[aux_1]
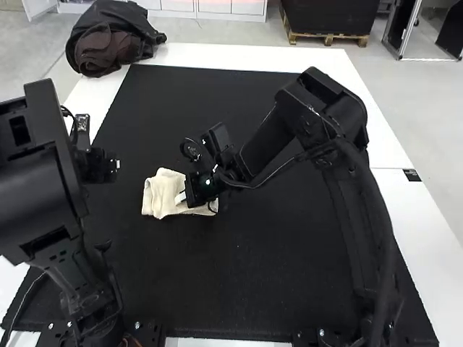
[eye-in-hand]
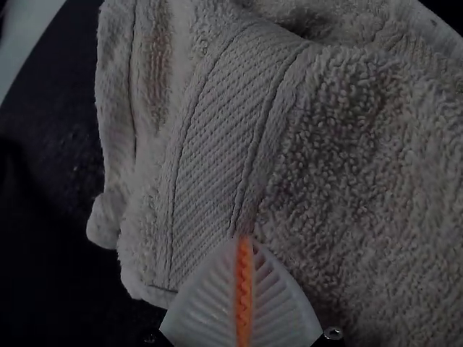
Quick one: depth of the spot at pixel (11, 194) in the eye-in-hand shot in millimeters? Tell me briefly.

Approximately 272mm.

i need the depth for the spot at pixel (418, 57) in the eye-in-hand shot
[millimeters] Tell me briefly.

91mm or so.

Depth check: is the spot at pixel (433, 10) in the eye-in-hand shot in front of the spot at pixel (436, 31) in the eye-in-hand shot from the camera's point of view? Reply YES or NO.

NO

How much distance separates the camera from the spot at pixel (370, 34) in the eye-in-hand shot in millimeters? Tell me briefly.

About 100mm.

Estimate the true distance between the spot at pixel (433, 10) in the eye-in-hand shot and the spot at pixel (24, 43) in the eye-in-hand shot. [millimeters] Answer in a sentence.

I get 431mm.

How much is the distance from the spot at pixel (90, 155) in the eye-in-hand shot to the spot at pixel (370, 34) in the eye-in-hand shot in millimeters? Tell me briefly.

Roughly 166mm in a straight line.

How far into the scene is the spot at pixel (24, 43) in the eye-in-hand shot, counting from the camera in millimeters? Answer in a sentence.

I'd say 381mm.

